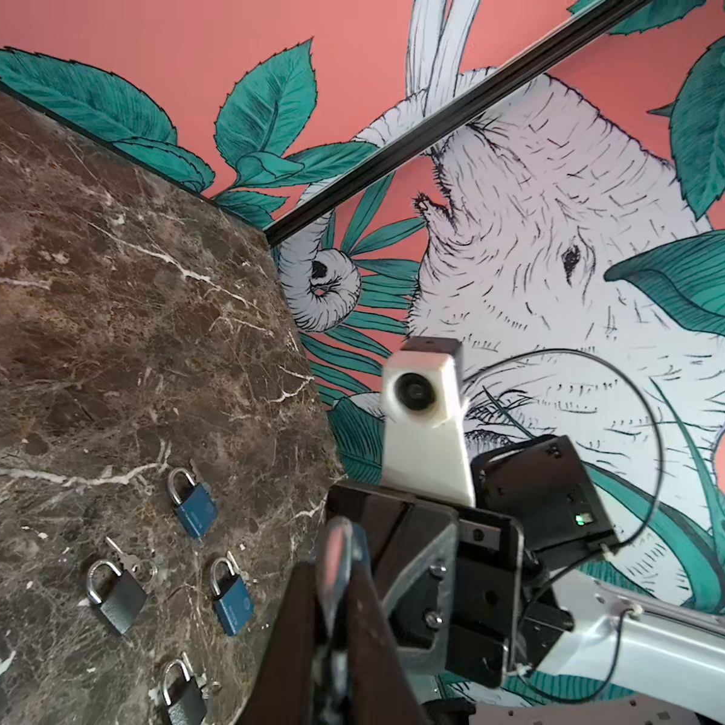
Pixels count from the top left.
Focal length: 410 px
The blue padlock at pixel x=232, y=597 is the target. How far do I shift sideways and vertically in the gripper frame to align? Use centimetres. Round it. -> 9cm left, 29cm down
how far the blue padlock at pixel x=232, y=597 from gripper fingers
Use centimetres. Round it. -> 36cm
